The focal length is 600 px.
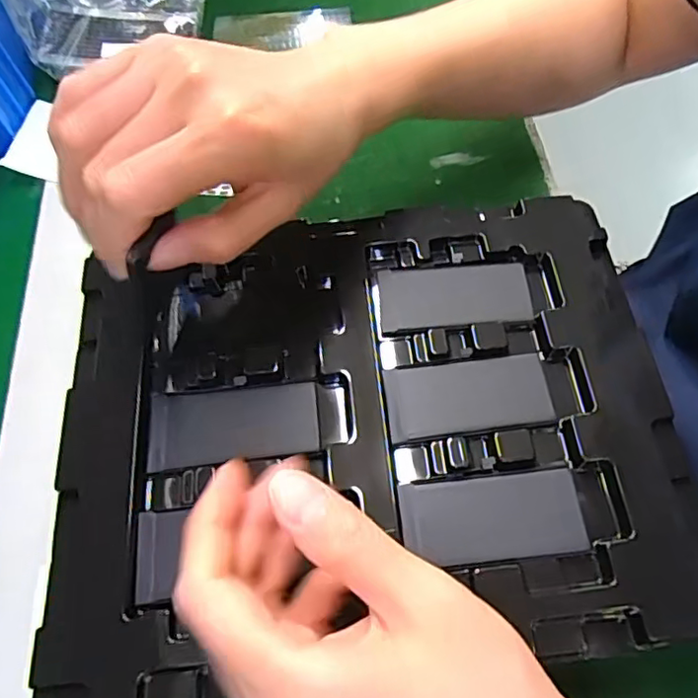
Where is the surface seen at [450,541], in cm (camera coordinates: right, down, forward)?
(4.3, 8.1, 25.3)

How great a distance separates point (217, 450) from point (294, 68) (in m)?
0.171

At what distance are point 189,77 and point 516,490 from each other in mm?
209

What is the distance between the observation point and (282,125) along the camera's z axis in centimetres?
21.8

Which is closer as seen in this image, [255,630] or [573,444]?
[255,630]

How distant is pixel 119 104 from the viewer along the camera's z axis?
219mm

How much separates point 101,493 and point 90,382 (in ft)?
0.176

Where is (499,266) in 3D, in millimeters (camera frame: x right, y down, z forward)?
(80, -44, 310)

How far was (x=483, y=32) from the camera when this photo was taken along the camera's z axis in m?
0.302

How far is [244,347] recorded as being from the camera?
0.305 m

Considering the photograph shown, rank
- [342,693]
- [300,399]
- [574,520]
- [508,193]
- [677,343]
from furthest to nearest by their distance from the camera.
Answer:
[508,193] → [677,343] → [300,399] → [574,520] → [342,693]

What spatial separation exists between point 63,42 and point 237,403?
0.338 meters

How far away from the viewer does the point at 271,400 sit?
284mm

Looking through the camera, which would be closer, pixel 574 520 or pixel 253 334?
pixel 574 520

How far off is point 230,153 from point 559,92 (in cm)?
24.1

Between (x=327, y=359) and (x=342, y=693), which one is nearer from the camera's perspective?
(x=342, y=693)

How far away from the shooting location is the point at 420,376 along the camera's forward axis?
286mm

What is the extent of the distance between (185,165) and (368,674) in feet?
0.546

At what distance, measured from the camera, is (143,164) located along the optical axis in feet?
0.666

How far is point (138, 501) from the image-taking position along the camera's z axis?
0.886 ft

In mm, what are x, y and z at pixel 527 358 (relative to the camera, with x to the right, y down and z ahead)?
(87, 5, 287)

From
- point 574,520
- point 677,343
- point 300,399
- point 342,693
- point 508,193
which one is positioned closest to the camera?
point 342,693

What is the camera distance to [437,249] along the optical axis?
0.317 m
